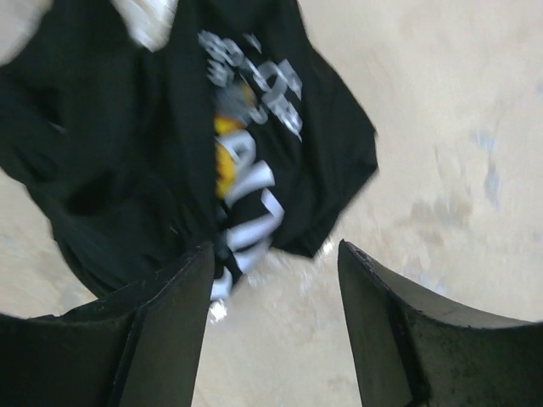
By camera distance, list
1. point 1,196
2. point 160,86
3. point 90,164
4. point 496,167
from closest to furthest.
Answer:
point 90,164 < point 160,86 < point 1,196 < point 496,167

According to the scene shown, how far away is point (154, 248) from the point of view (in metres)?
0.20

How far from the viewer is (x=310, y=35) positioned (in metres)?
0.26

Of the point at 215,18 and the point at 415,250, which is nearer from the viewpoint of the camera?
the point at 215,18

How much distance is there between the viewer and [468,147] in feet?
0.95

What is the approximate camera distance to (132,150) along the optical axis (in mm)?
193

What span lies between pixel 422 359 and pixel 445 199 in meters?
0.26

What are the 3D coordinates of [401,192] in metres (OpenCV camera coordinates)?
(0.107, -0.014, 0.288)

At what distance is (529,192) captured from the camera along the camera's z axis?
30.1 cm

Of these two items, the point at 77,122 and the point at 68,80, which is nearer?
the point at 77,122

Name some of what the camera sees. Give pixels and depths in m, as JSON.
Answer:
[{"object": "lettering", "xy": [228, 108], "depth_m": 0.220}]

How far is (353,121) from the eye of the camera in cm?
25.9

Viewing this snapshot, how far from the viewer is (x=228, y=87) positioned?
0.22 meters

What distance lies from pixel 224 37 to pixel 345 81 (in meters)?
0.10

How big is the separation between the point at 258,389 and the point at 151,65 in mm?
275

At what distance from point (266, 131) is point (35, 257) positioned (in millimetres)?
210

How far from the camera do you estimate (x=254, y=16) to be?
0.676 ft

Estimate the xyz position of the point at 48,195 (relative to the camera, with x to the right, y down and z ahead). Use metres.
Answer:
(-0.131, -0.008, 0.189)
